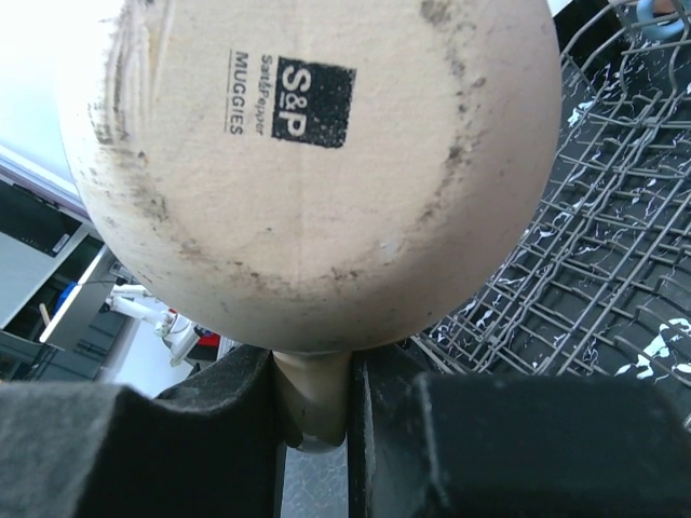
Q1. Tell me how far into the scene pixel column 95, row 43 sits, measured from the camera. (Unit: cm) Roughly is fine. Format: JSON
A1. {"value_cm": 6}

Q2. Camera-to-pixel column 542, row 339 range? (Unit: cm) Roughly is fine. Format: JSON
A2. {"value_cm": 43}

Q3. Guess how far pixel column 511, row 177 is from the lens. (Unit: cm) Roughly is fine. Format: JSON
A3. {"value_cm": 7}

Q4. Taking 650 cm as the threshold, is pixel column 95, row 359 beyond it from the camera? Format: JSON
A4. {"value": false}

